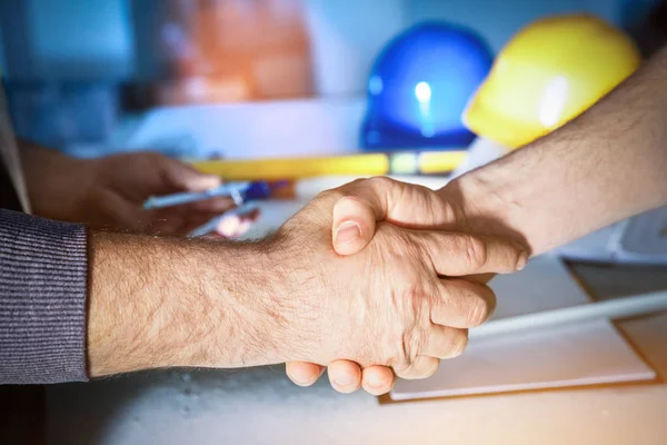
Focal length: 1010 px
Operator: Straight-line distance, the document on table at column 535, row 346 to the yellow hard hat at column 548, row 77? Roughly is fine. Reply in plain English.
Robot: roughly 413 mm
Operator: Straight-line distance, the spot at pixel column 102, row 339 to the blue hard hat at column 424, row 88? Roughly is fine. Reply in plain English.
Robot: roughly 859 mm
Operator: Straight-line distance, the spot at pixel column 0, row 287 to the spot at pixel column 60, row 276? Roughly is fine. Reply in plain English.
Robot: roughly 51 mm
